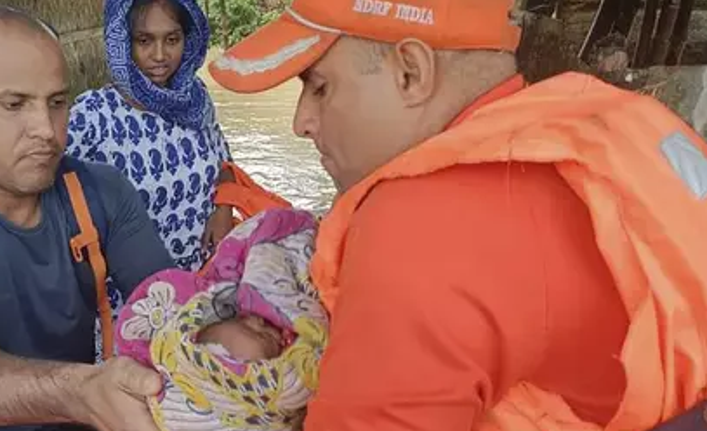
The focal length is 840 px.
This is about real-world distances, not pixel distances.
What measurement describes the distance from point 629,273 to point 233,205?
7.73 ft

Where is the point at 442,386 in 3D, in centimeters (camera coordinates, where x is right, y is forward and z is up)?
(10, 94, -19)

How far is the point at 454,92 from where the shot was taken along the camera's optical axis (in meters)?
1.17

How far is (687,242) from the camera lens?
0.97 m

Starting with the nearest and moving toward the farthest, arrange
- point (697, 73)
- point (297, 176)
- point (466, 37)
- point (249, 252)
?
point (466, 37)
point (249, 252)
point (697, 73)
point (297, 176)

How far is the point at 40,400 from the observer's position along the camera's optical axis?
56.0 inches

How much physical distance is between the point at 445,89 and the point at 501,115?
0.14 m

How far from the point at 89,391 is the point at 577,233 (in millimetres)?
822

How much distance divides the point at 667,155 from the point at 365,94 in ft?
1.30

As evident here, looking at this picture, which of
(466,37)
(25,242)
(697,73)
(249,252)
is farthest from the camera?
(697,73)

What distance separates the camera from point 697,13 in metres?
7.38

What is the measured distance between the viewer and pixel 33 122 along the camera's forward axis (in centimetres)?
179

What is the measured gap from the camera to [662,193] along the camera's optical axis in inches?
38.6

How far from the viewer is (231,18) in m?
19.5

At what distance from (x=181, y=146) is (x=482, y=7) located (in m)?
2.11

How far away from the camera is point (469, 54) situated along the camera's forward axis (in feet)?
3.80

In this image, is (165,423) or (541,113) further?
(165,423)

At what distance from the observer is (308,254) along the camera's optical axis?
1550mm

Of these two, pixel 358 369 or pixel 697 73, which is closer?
pixel 358 369

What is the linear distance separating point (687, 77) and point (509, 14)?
2.03 metres

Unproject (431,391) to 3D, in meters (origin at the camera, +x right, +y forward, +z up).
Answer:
(0.08, 0.94, -0.19)

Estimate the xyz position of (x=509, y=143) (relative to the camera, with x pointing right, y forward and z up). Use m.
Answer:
(0.18, 0.99, 0.08)
